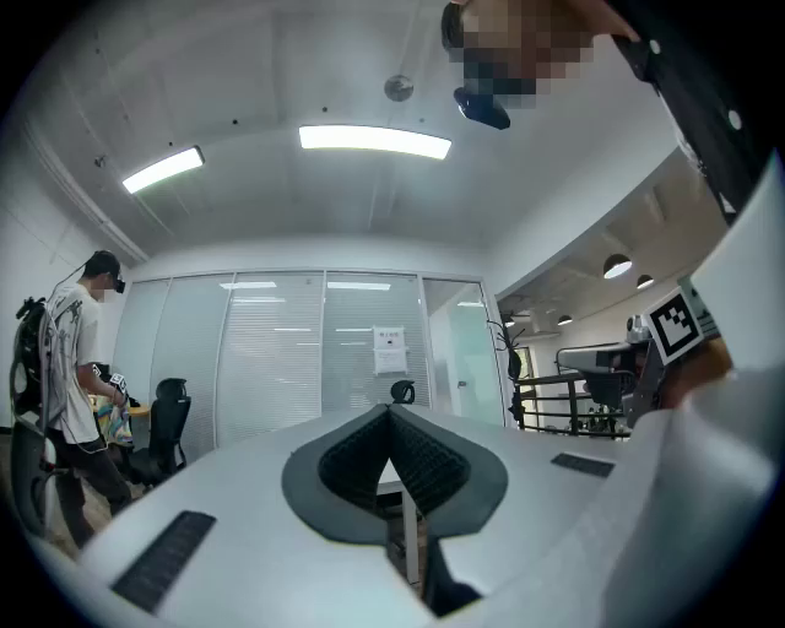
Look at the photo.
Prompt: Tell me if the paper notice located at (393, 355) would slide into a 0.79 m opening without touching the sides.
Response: Yep.

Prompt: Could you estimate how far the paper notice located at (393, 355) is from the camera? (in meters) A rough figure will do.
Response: 1.8 m.

